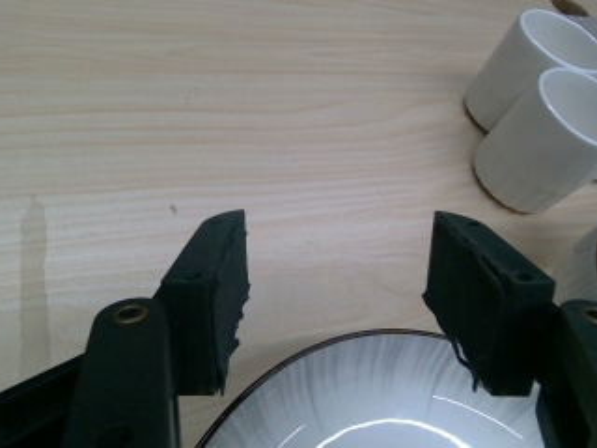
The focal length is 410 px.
[request] I want to know how far the large bowl at column 368, row 392 is from point column 545, row 182.
[reply] 16.2 cm
[request] How far does the camera sit from point column 310, row 238?
[reply] 21.2 cm
[request] How far is the bench at column 191, row 120 from where the picture was taken?
[reply] 23.4 cm
[request] Would the large bowl at column 368, row 392 be more than 30 cm from the camera in this shot? (Y/N)
[reply] N
[request] From this vantage point, how far off is point column 55, row 118?
[reply] 21.3 cm
